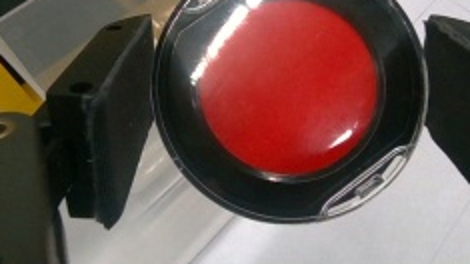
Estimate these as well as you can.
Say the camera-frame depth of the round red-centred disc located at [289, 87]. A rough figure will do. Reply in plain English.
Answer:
The distance from the camera to the round red-centred disc located at [289, 87] is 9 centimeters.
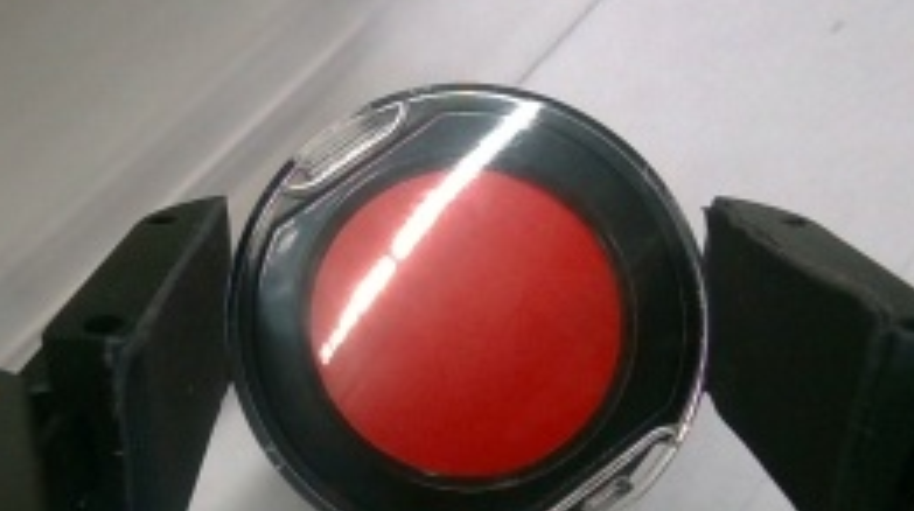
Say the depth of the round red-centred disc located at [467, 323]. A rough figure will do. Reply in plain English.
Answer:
The distance from the camera to the round red-centred disc located at [467, 323] is 9 centimeters.
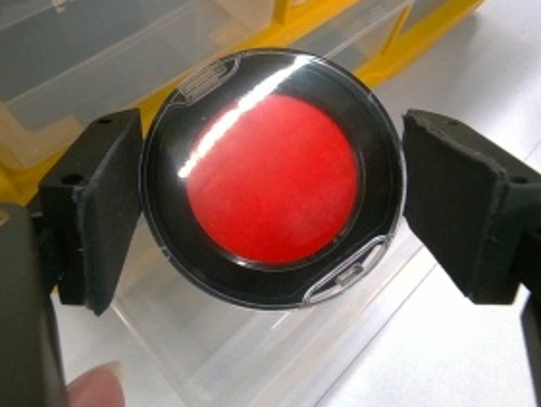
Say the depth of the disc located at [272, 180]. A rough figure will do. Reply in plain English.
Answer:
The distance from the camera to the disc located at [272, 180] is 9 centimeters.
